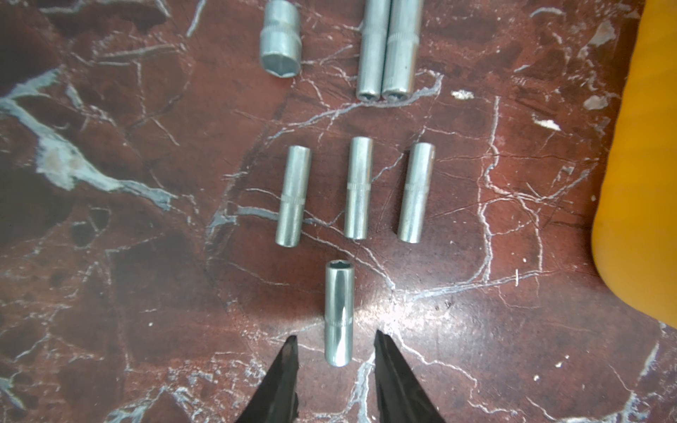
Q1. Distance between the long socket at x=339, y=314 and the point at x=102, y=158 please
In centimetres, please. No need to be exact. Leave out the unit.
A1. 14

Q2. Distance between the point at x=383, y=230 and the point at x=616, y=304 please
In centimetres, please. No need to be exact. Leave out the unit.
A2. 15

Q3. Distance between the point at x=464, y=390 and the point at x=384, y=53 please
In centimetres, please. No need to be exact. Leave out the unit.
A3. 18

Q4. Distance between the point at x=465, y=37 and the point at x=471, y=96 please
In centimetres, please. No need to be exact. Leave out the unit.
A4. 3

Q5. Looking at this photo, what's the depth of the long socket at x=339, y=314? In centimetres, please. No need to be exact. Leave out the unit.
A5. 12

Q6. Does the point at x=471, y=96 sit beyond the 20 cm mark from the camera? (yes/no)
A6. no

Q7. The point at x=384, y=53 nearer to the lens than the point at x=616, y=304? (yes/no)
A7. yes

Q8. Quick one: depth of the point at x=383, y=230? In centimetres, please. No need to be exact. Leave out the unit.
A8. 13

